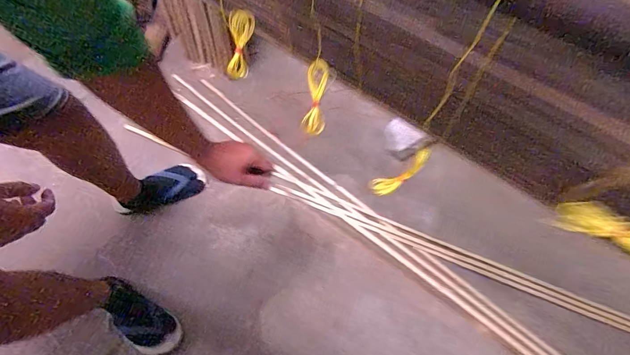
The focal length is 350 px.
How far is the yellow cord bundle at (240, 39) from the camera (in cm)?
51.9
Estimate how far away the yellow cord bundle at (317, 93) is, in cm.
45.6
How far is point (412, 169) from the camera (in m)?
0.471
